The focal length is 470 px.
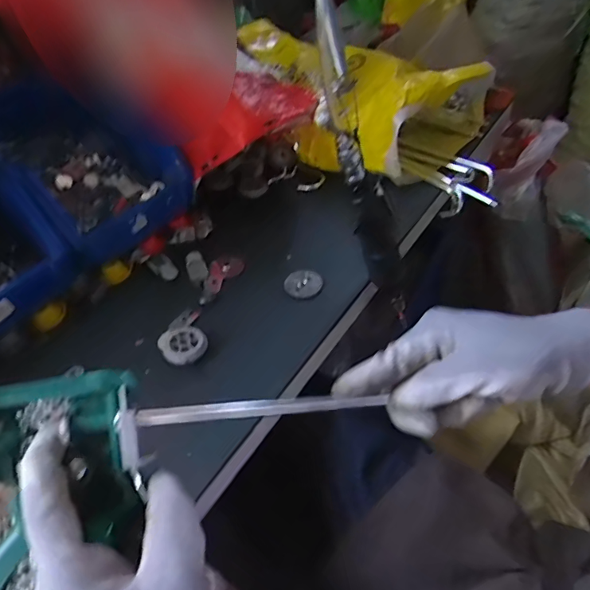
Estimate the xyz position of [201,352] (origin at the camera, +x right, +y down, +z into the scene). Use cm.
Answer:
(-10.1, 6.2, 50.3)

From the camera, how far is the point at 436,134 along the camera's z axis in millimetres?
868

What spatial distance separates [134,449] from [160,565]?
0.179ft

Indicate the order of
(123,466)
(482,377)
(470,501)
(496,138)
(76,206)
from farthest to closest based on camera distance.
(496,138) > (76,206) > (470,501) > (482,377) > (123,466)

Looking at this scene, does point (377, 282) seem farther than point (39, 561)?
Yes

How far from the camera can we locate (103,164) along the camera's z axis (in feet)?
2.436

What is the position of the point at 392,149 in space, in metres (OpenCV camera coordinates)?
(0.140, -0.209, 0.685)

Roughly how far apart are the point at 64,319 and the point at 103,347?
77mm

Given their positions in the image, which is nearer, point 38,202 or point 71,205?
point 38,202

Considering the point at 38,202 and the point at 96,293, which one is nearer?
the point at 38,202

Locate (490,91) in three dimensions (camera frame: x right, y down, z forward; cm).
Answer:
(40.6, -42.1, 99.8)

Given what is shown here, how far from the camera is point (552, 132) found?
0.968m

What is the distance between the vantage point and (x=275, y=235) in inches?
26.85

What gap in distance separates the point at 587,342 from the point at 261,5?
1.495 meters

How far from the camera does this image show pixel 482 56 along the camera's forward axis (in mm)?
1903

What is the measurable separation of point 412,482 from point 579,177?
1066 millimetres

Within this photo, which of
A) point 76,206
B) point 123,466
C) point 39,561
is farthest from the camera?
point 76,206

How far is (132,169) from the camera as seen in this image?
72.1 centimetres

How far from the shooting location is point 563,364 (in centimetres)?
30.6

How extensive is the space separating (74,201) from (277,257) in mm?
313

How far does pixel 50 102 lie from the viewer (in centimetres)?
79.6

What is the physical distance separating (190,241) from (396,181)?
331mm

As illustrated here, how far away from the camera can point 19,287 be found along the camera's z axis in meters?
0.556
